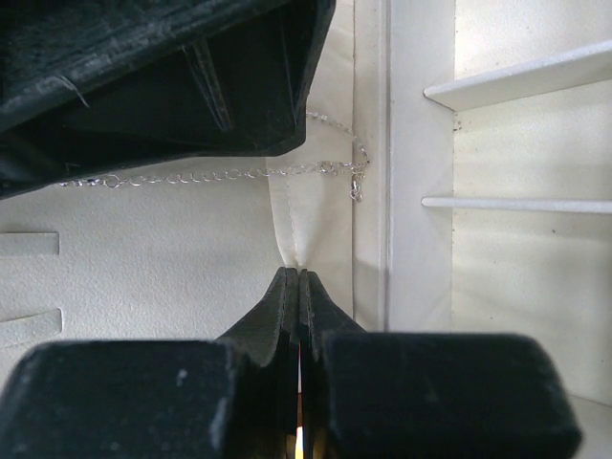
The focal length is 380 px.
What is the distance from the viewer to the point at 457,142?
195 mm

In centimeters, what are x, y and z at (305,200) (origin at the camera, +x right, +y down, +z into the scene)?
(-0.1, -1.3, 16.2)

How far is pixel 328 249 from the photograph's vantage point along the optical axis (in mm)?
168

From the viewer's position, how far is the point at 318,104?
0.525 ft

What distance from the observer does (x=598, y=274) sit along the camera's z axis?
6.12 inches

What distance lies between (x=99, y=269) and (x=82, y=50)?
99 mm

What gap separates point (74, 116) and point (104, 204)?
6.3cm

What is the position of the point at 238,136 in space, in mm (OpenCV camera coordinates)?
(-20, -27, 108)

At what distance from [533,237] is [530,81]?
0.069 metres

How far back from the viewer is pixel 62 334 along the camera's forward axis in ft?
0.419

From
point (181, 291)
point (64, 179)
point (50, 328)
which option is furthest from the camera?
point (181, 291)

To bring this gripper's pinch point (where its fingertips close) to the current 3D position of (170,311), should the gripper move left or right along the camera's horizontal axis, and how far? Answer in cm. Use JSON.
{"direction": "left", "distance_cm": 5.0}

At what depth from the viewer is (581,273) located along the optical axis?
160 millimetres

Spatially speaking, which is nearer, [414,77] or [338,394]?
[338,394]

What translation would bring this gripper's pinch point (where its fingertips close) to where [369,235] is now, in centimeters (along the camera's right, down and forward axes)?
(3.2, -1.6, 2.1)

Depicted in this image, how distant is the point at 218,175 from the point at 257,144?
1.68 inches

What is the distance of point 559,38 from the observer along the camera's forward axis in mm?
163

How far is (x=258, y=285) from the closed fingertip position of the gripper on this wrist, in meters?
0.024

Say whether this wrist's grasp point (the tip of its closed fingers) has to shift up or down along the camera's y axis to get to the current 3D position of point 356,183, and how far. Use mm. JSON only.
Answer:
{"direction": "up", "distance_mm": 40}

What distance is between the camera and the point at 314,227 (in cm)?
16.3

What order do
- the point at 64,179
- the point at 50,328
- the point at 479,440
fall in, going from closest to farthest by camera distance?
the point at 479,440 → the point at 64,179 → the point at 50,328

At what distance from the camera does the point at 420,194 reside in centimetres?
17.9

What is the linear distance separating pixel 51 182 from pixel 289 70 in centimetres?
6.1

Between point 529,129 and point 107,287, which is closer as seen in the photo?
point 107,287

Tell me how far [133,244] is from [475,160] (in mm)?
163

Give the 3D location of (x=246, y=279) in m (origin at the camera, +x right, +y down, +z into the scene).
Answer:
(-0.026, 0.021, 0.162)

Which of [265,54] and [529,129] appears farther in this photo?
[529,129]
